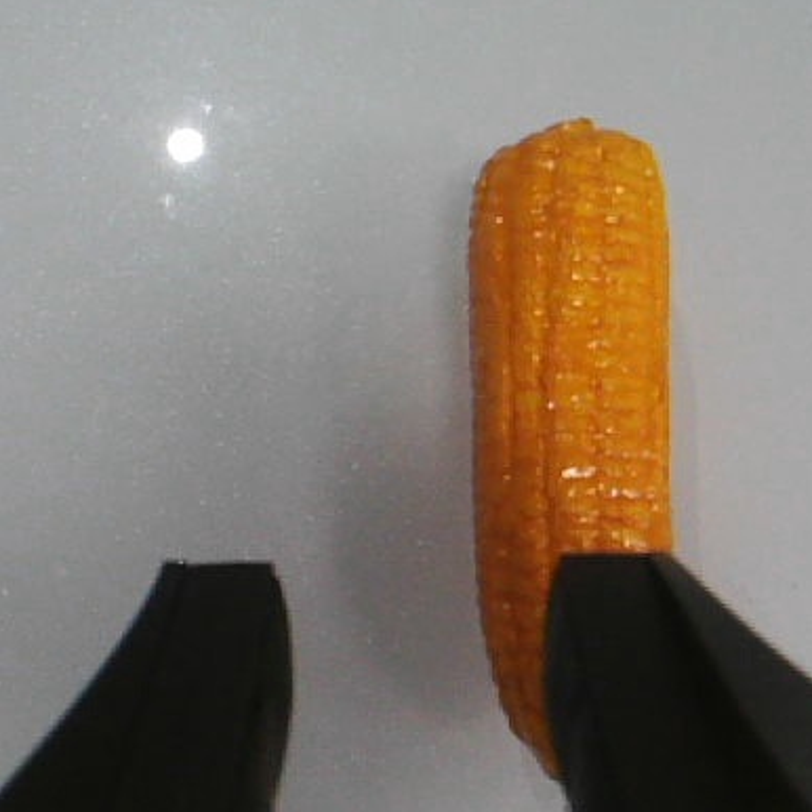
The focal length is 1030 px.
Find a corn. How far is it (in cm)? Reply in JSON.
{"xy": [566, 257], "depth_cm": 21.1}
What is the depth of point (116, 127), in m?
0.275
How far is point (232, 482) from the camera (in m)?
0.243
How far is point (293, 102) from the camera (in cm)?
27.6
